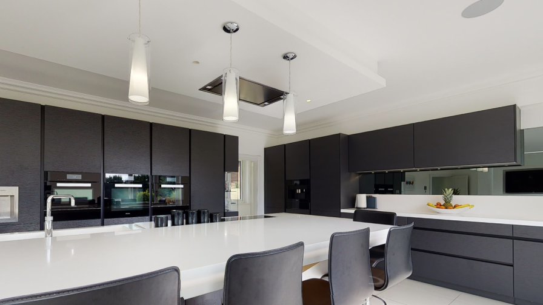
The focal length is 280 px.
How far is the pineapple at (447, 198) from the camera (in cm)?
353.9
